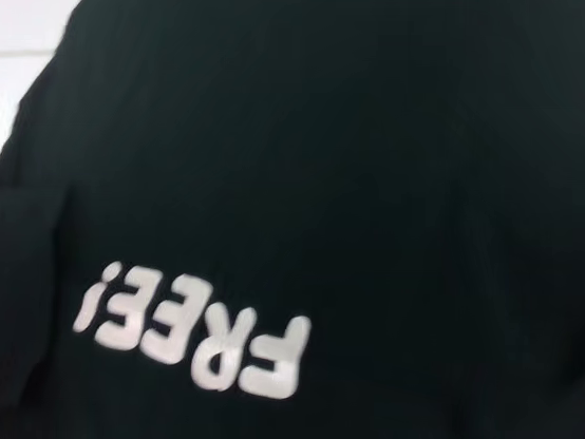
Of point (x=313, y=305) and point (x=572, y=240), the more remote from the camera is point (x=313, y=305).
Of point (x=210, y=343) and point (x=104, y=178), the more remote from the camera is point (x=104, y=178).
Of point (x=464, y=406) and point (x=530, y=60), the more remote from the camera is point (x=530, y=60).
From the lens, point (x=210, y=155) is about 0.453 metres away.
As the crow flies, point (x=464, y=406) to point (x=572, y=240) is 0.097 metres.
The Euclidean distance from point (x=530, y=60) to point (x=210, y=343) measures 0.249 metres.
